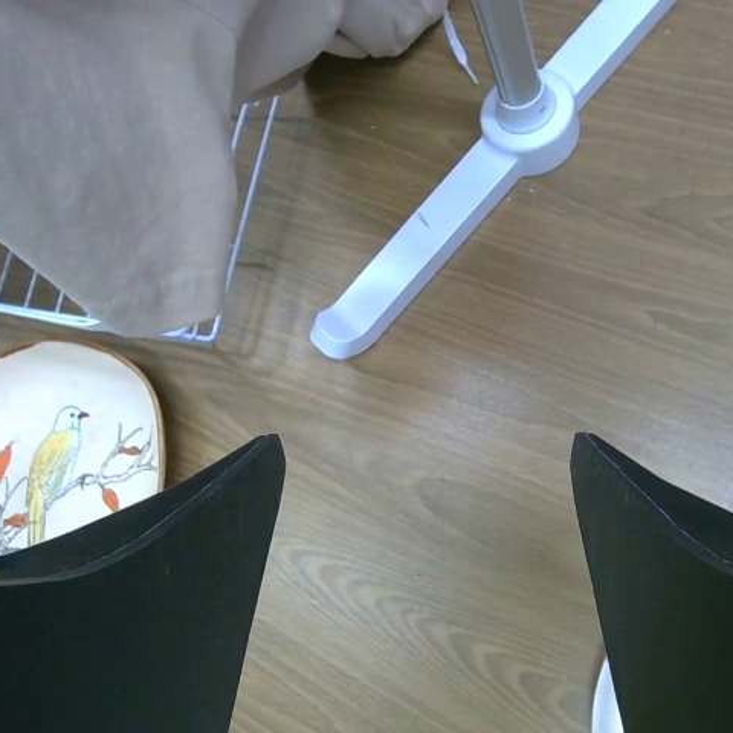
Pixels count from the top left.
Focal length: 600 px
Tool tip moves 0.33 metres along its heading. Still short of the peach bird plate near (58, 420) afterwards? Return a boolean. Answer: False
Is the peach bird plate near (58, 420) leftwards compared to the claw? Return a boolean. Answer: True
